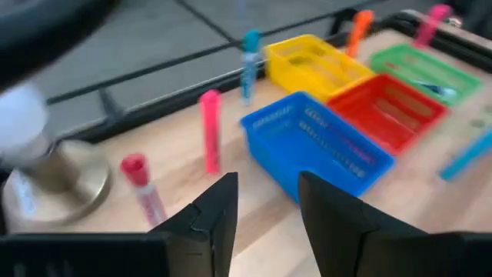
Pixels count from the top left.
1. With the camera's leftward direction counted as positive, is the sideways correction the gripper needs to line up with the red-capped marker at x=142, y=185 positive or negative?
Positive.
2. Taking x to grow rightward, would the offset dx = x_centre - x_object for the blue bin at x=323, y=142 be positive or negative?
Negative.
